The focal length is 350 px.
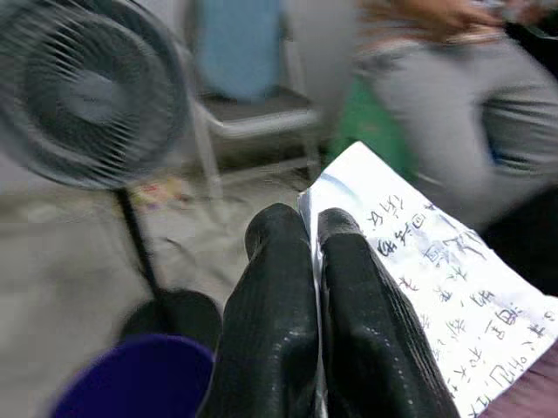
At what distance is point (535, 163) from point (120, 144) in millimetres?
985

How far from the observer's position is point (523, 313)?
0.11 meters

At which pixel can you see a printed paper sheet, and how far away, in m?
(437,287), 0.108 m

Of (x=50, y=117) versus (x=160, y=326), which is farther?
(x=160, y=326)

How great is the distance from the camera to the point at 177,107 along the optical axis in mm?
542

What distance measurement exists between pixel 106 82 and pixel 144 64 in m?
0.06

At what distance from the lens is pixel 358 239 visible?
0.08 m

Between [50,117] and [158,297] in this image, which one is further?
[158,297]

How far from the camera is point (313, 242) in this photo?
0.08m

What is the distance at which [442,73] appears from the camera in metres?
0.83

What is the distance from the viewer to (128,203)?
2.343 feet

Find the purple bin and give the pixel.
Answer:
[132,379]

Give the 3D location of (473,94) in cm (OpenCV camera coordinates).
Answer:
(46.5, -26.6, 83.9)

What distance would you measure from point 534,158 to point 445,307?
1031 mm

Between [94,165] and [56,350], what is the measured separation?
65.2cm

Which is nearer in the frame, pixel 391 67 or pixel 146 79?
pixel 146 79

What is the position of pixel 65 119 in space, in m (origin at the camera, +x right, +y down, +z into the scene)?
(-0.292, -0.120, 0.492)

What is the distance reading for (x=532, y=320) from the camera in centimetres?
10.7

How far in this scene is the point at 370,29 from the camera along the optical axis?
0.92 metres
